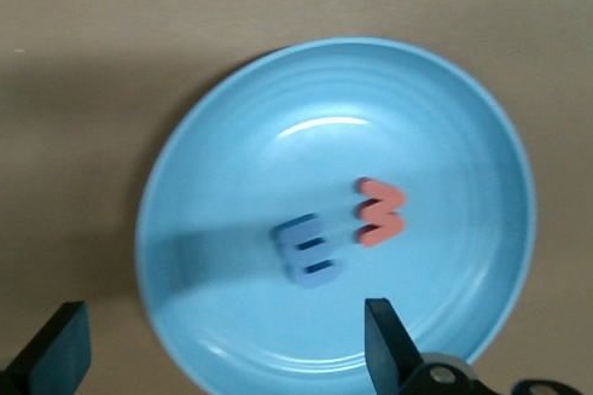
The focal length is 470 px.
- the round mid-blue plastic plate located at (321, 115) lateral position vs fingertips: right 4 cm
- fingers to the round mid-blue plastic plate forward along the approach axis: 8 cm
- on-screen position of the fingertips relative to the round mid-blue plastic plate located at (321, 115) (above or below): below
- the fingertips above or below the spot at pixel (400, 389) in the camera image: above
